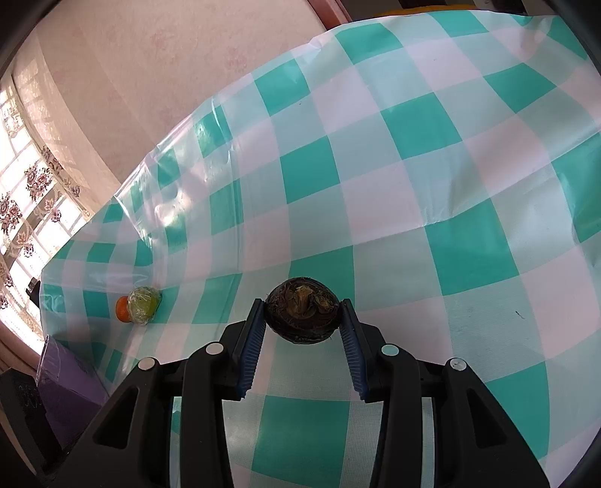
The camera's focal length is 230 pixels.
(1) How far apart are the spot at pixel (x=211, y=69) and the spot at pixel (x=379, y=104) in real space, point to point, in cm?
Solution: 63.7
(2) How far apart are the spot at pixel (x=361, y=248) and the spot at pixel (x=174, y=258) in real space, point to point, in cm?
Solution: 27.9
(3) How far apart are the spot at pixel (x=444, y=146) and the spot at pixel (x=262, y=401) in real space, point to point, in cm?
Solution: 23.1
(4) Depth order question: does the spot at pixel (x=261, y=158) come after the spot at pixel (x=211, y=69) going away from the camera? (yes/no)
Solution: no
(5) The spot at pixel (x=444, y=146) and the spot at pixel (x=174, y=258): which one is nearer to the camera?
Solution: spot at pixel (x=444, y=146)
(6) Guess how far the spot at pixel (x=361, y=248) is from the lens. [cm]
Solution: 17.2
